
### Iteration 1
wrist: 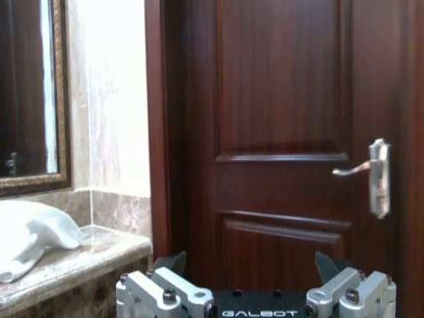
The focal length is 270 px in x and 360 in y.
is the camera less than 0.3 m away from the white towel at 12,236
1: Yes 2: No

2

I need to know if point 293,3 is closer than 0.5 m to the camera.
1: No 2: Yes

1

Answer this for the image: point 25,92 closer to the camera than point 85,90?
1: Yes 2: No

2


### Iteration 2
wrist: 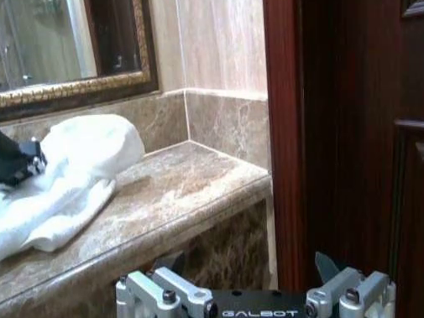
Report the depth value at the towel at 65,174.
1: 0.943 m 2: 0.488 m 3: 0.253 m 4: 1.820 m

2

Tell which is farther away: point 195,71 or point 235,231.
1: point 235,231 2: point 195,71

2


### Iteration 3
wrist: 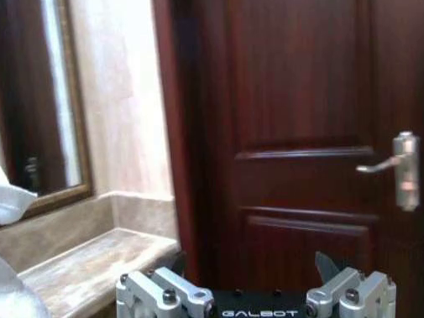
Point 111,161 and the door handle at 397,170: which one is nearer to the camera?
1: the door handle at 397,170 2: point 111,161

1

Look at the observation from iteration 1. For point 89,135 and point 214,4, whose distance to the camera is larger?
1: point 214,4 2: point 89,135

2

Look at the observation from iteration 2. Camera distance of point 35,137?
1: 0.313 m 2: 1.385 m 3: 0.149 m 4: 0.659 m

4

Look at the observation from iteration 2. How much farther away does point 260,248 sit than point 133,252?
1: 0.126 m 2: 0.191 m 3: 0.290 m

2

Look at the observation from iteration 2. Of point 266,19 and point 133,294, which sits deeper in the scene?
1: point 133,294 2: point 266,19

2

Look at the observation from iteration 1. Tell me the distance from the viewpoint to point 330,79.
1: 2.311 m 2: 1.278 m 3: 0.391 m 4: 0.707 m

4

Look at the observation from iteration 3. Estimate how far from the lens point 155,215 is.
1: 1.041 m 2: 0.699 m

1

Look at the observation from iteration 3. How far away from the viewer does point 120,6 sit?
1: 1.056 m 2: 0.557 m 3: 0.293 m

1

